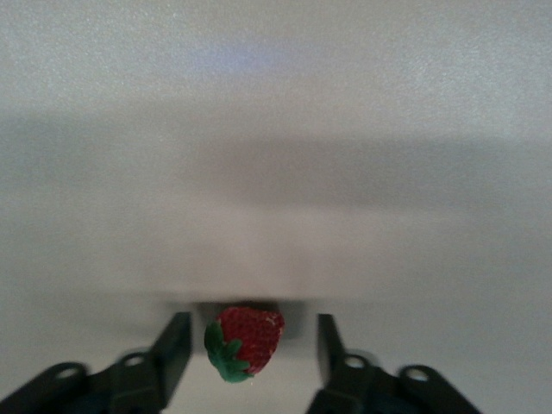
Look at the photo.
How wide is the strawberry, so I know how far to open the claw? Answer: The physical width of the strawberry comes out to 0.031 m.
Work out how far the strawberry is from the camera's viewpoint. Answer: From where the picture was taken, the strawberry is about 0.140 m away.
